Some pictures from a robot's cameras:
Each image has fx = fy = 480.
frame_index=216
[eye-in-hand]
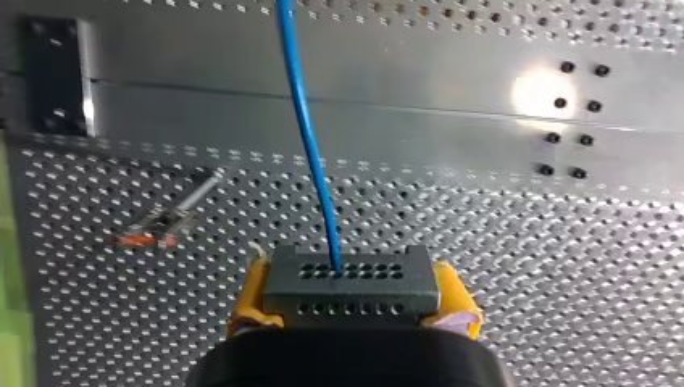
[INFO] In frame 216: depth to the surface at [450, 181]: 45.2 centimetres
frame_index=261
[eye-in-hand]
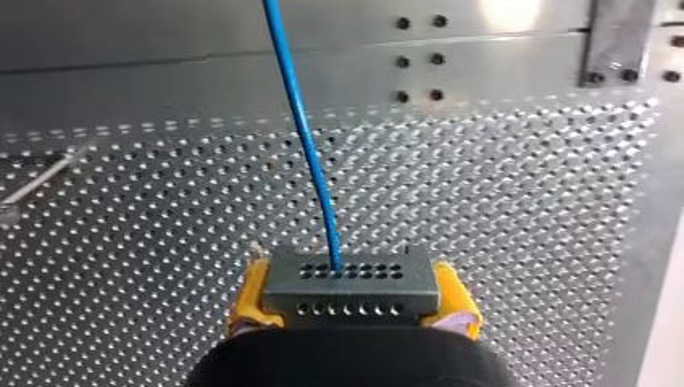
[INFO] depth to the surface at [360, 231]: 48.5 centimetres
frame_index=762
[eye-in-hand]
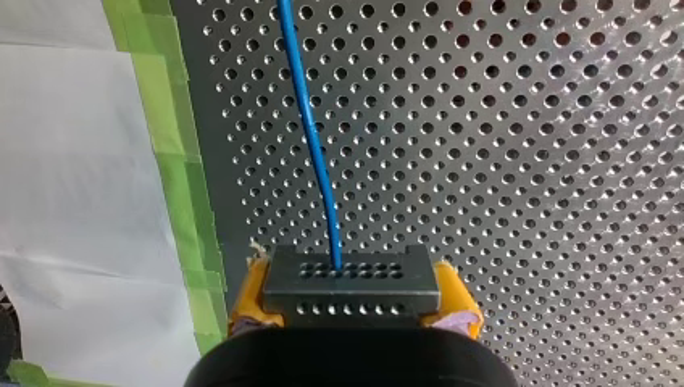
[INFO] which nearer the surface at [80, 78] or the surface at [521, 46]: The surface at [521, 46]
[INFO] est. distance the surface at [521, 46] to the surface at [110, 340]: 53.6 centimetres
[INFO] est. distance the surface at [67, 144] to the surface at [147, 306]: 19.1 centimetres
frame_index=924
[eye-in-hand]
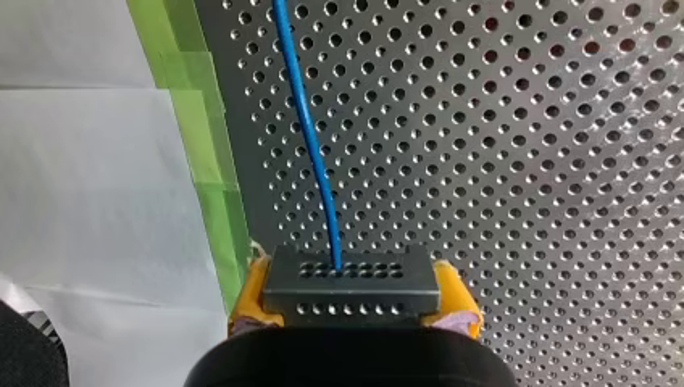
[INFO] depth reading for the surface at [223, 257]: 45.5 centimetres
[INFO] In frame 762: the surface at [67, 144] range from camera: 42.1 centimetres
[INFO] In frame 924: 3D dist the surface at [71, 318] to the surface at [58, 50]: 35.3 centimetres
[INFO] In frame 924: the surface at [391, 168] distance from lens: 37.3 centimetres
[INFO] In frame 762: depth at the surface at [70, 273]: 52.9 centimetres
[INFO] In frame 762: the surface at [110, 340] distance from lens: 57.4 centimetres
